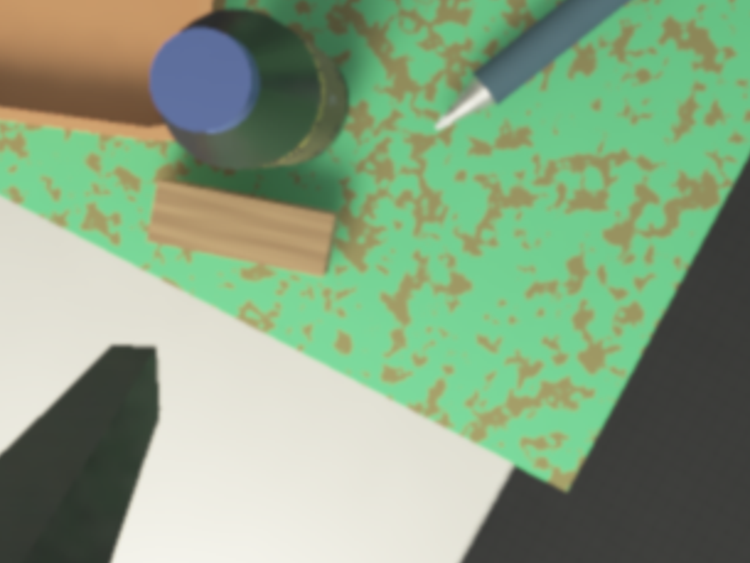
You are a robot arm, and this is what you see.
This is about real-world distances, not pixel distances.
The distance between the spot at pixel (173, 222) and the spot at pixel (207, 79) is 15.9cm.
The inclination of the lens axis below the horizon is 82°.
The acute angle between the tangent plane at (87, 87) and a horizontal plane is 0°.
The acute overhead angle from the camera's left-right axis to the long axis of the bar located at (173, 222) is 11°.
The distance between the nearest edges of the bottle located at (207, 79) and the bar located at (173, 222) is 1.6cm.
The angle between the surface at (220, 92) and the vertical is 90°.
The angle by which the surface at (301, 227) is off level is 0°.
